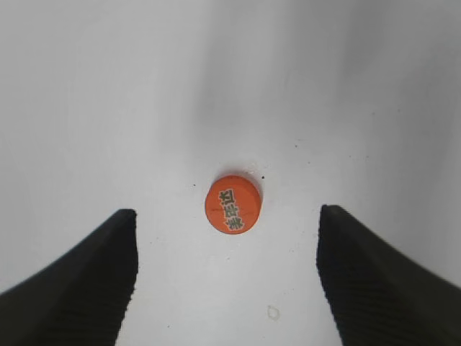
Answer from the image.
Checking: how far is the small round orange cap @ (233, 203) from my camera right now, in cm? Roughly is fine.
About 18 cm.
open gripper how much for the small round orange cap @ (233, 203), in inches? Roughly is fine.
About 1 in.
